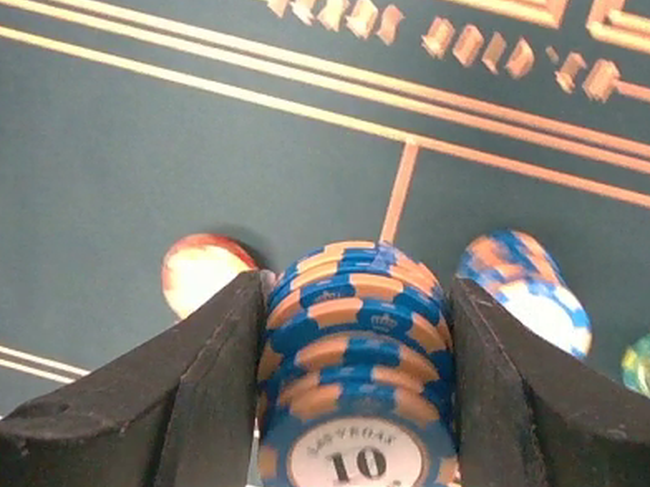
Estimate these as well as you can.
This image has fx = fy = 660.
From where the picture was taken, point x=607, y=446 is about 2.0 inches away.
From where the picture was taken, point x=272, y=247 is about 11.1 inches away.
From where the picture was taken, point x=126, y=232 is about 11.5 inches away.
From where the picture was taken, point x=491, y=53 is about 9.4 inches away.
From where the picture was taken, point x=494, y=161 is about 10.0 inches away.
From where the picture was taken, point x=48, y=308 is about 12.3 inches away.
